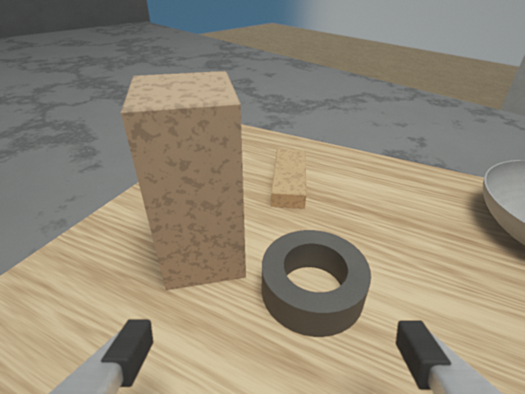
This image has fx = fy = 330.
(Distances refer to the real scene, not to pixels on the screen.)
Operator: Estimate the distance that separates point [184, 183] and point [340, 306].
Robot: ~87 mm
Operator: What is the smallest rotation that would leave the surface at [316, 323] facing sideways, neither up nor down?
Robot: ~0°
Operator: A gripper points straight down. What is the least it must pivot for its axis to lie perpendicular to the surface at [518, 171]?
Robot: ~66°
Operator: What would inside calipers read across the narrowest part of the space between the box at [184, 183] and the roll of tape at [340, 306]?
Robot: ~9 mm
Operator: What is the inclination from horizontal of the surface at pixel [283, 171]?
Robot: ~0°
